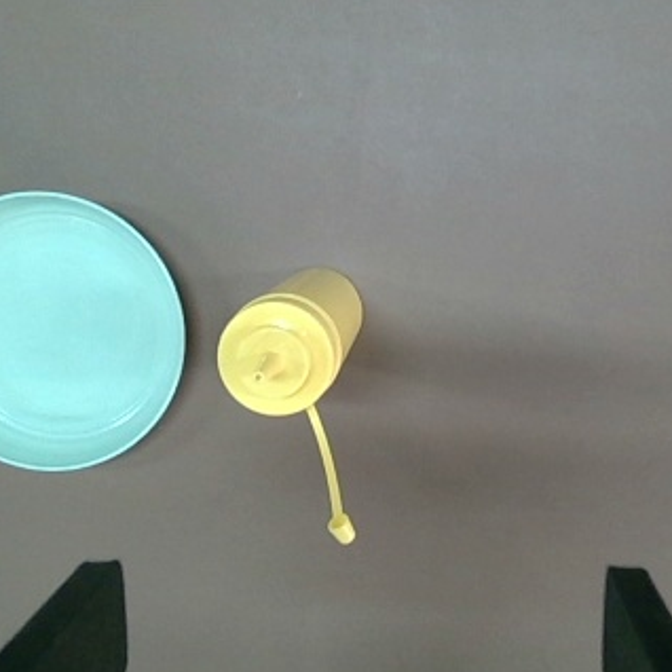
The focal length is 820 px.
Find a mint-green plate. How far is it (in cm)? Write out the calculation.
Location: (43, 307)
Endpoints: (45, 193), (45, 470)
Apparent size = 470 - 193 = 277 px
Actual size ~ 19.7 cm
Depth = focal length * actual size / apparent size = 820 * 19.7 / 277 = 58.3 cm
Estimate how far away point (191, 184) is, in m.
0.58
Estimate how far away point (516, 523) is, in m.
0.60
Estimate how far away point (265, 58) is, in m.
0.57
